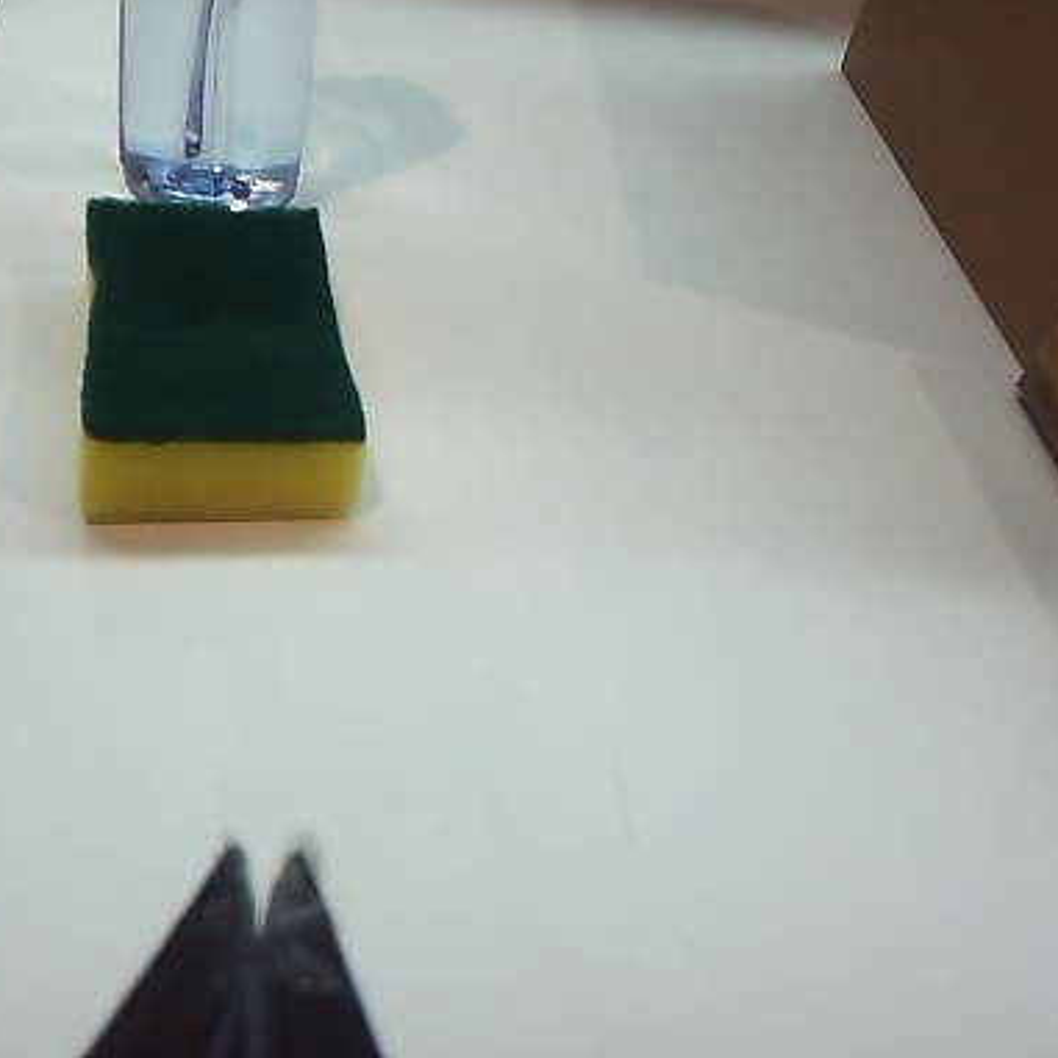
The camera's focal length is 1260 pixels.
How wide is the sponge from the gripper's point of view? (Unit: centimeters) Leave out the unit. 6.7
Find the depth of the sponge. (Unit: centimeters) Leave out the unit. 31.7
